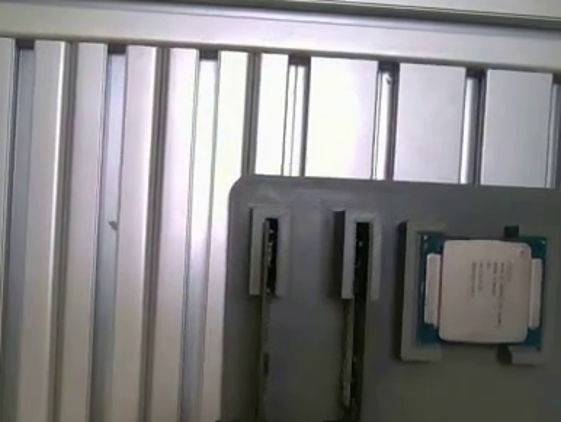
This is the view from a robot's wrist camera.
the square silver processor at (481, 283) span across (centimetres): 5
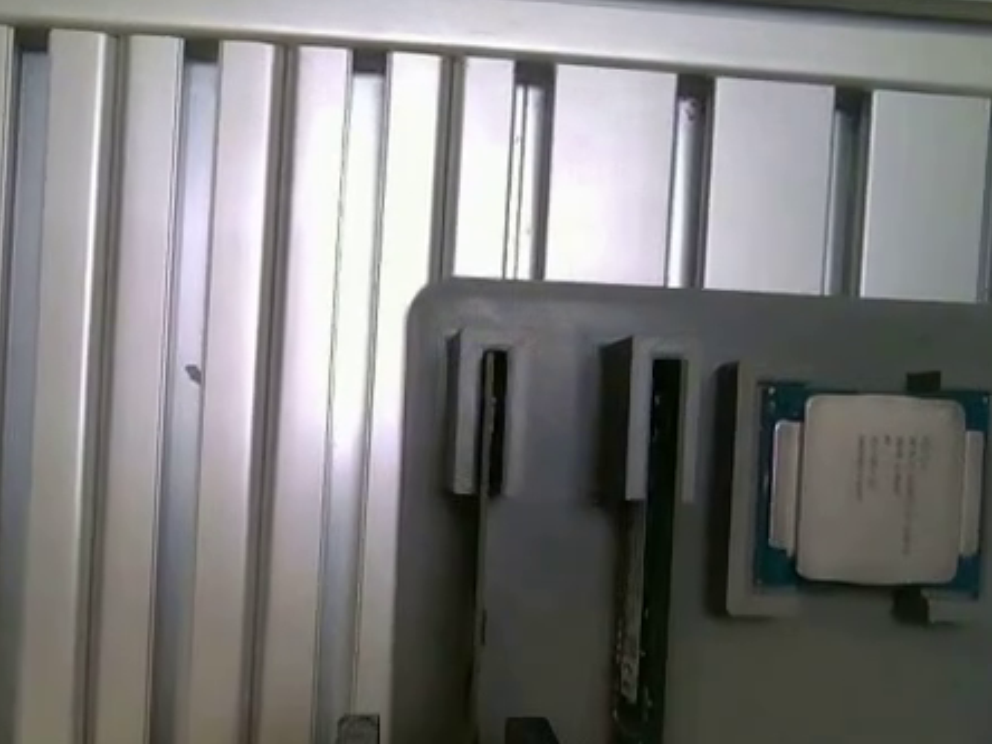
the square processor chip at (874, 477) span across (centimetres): 5
